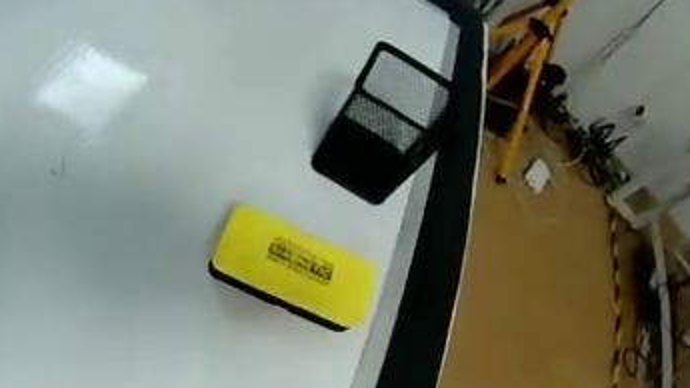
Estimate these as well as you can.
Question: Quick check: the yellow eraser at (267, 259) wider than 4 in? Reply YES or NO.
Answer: NO.

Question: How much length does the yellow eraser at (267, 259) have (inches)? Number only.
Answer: 4

